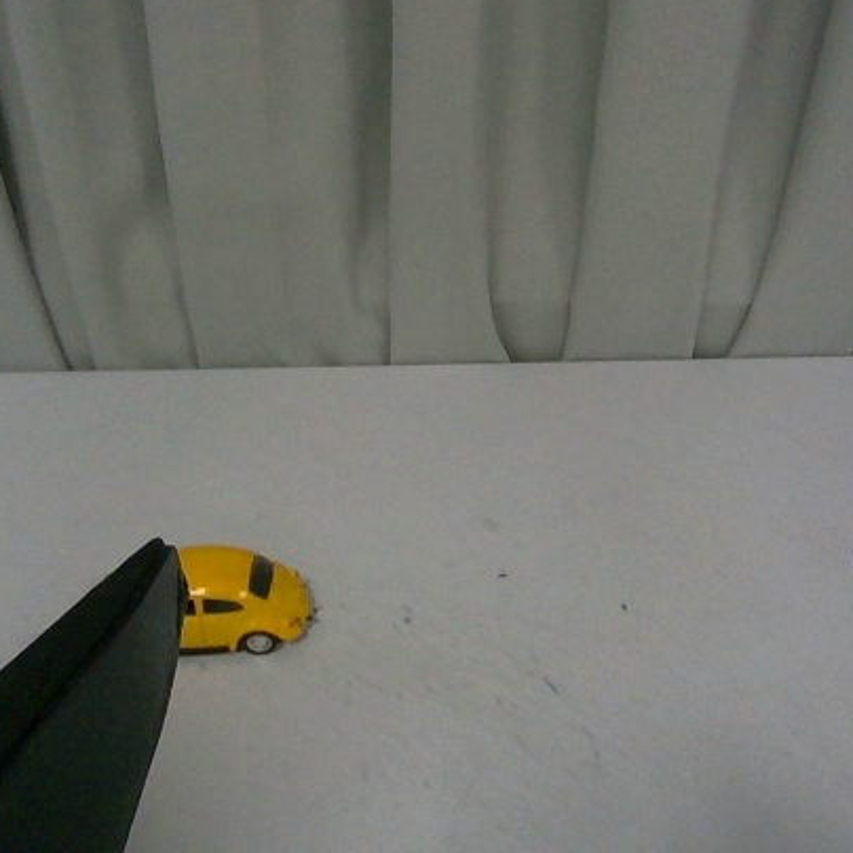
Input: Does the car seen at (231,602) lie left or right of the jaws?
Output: Left.
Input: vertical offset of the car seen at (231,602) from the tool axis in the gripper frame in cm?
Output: 19.8 centimeters down.
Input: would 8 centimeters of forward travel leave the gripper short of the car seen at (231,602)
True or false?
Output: True.
